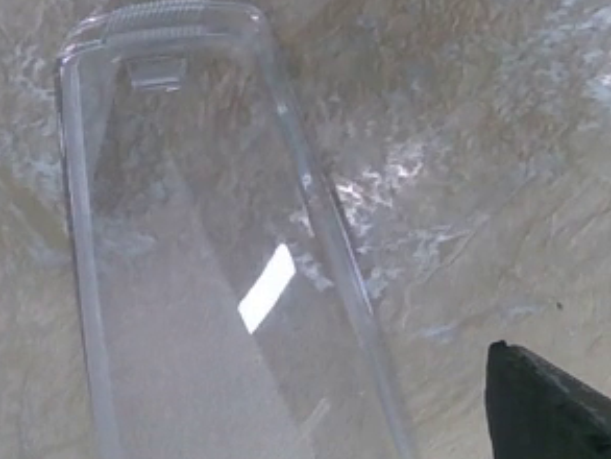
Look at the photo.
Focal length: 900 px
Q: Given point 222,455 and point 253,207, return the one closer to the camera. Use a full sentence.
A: Between point 253,207 and point 222,455, the nearer to the camera turns out to be point 253,207.
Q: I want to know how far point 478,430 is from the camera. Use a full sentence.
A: Point 478,430 lies at roughly 203 mm from the camera.
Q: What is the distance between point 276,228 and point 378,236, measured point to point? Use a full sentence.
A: The segment joining point 276,228 and point 378,236 has a length of 20 mm.
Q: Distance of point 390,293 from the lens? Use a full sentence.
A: The distance from the camera to point 390,293 comes out to 185 mm.
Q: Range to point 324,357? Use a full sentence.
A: The distance between the lens and point 324,357 is 195 mm.
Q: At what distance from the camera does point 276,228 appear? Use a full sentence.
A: From where the picture was taken, point 276,228 is about 178 mm away.
